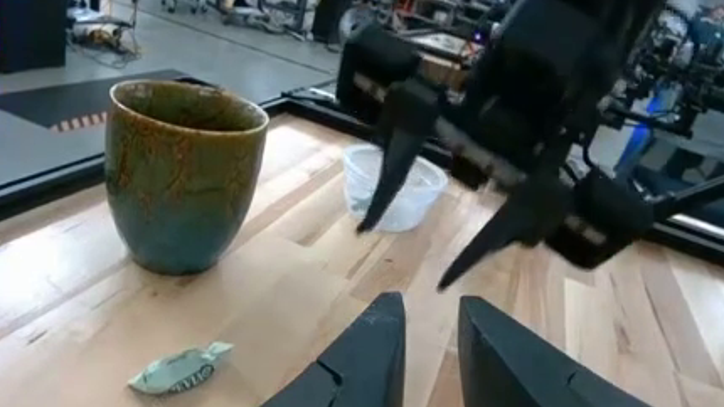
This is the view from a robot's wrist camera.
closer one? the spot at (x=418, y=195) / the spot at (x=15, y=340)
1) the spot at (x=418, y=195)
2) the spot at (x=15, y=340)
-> 2
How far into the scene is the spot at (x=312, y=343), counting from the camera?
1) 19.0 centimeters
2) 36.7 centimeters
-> 2
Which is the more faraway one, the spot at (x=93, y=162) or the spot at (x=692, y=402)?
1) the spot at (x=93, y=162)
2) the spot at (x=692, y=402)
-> 1
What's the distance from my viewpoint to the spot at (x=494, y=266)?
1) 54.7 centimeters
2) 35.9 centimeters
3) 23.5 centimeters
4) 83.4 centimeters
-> 1
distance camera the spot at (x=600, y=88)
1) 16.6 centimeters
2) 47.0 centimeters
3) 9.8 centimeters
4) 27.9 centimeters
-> 4
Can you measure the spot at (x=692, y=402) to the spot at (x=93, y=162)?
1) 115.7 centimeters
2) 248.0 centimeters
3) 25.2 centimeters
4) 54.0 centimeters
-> 4
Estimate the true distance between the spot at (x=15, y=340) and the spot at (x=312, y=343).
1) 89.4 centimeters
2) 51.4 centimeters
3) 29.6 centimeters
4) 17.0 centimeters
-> 4
